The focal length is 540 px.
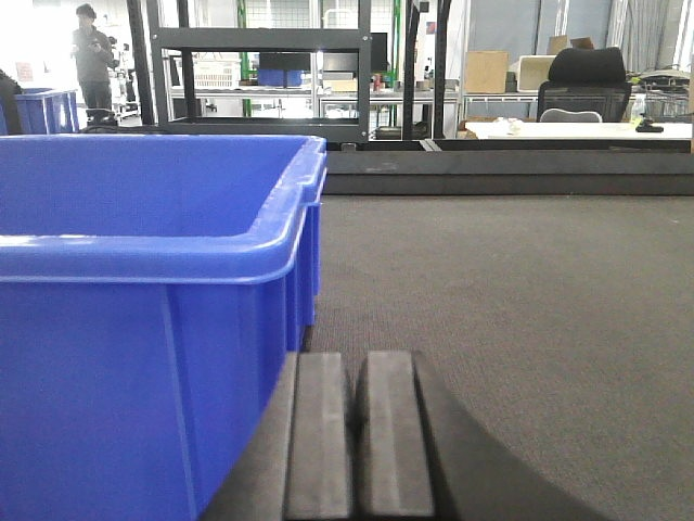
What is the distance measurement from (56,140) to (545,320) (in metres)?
0.498

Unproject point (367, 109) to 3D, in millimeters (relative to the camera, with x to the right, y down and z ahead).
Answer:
(75, -421, 1703)

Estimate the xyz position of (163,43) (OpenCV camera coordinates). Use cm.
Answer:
(-53.8, -59.3, 162.1)

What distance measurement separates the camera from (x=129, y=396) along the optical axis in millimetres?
242

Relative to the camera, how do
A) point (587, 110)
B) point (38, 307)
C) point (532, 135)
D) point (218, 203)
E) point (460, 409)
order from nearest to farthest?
point (460, 409) → point (38, 307) → point (218, 203) → point (532, 135) → point (587, 110)

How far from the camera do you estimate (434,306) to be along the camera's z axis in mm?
552

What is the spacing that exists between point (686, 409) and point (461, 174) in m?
0.674

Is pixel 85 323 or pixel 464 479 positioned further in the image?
pixel 85 323

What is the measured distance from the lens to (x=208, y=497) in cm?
25.7

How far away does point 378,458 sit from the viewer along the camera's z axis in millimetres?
81

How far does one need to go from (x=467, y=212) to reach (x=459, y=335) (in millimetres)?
447

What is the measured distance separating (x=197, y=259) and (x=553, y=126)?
2.669 m

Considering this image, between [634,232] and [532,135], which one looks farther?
[532,135]

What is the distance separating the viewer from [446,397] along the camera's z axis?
3.85 inches

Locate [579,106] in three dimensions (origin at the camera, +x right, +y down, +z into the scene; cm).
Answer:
(130.6, -74.6, 298.2)

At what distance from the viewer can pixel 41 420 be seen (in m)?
0.248

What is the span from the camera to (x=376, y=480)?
0.253 feet

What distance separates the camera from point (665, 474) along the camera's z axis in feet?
1.055

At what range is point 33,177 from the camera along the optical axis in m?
0.526

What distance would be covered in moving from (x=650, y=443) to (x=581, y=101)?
9.830 ft

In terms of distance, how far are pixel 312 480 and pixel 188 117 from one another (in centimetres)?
195.6

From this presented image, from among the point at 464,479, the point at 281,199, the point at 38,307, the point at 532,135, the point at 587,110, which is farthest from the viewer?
the point at 587,110
